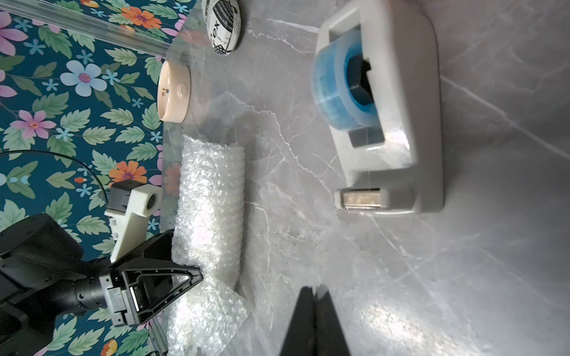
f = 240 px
Question: How far from the camera would you say the bubble wrap at (x=206, y=183) is? Tell me briefly.
Answer: About 27 cm from the camera.

Question: How far from the camera would you say the grey tape dispenser at (x=381, y=108) is? Tell me briefly.
Answer: About 12 cm from the camera.

Question: How far from the camera would you say the surface at (x=222, y=219) is? Tell me briefly.
Answer: About 28 cm from the camera.

Question: How far from the camera would you say the surface at (x=446, y=219) is? Tell me briefly.
Answer: About 13 cm from the camera.

Question: How far from the camera would you say the surface at (x=523, y=324) is? Tell me briefly.
Answer: About 10 cm from the camera.

